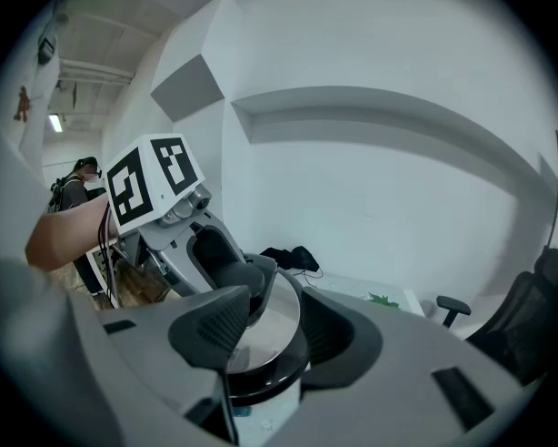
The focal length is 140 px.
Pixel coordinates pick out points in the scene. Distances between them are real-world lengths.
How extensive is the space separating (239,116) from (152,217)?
626 mm

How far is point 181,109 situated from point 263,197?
1.969 feet

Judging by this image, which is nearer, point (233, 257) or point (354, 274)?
point (233, 257)

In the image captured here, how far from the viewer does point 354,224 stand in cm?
54.9

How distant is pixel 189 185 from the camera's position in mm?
121

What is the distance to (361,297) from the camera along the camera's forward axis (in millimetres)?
454

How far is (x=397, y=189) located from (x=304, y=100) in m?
0.512

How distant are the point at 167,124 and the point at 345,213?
46.42 inches

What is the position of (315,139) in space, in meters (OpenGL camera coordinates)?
(0.154, 0.348, -0.509)

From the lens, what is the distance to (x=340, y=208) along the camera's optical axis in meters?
0.554

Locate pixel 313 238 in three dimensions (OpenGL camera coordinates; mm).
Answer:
(163, -68, -629)

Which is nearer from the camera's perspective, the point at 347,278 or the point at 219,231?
the point at 219,231

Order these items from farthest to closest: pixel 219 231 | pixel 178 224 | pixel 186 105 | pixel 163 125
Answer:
pixel 163 125, pixel 186 105, pixel 219 231, pixel 178 224

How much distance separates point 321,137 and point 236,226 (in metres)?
0.548

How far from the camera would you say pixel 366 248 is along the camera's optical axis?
0.555 meters

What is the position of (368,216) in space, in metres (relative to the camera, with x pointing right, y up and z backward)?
(0.377, 0.029, -0.520)

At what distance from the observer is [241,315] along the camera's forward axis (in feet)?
0.294

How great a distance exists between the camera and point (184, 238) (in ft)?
0.411

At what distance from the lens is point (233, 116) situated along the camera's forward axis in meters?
0.464

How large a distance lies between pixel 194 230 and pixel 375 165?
625 mm

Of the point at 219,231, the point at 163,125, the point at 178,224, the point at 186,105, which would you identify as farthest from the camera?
the point at 163,125

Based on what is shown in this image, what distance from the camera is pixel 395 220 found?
482 mm

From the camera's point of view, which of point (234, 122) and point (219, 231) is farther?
point (234, 122)
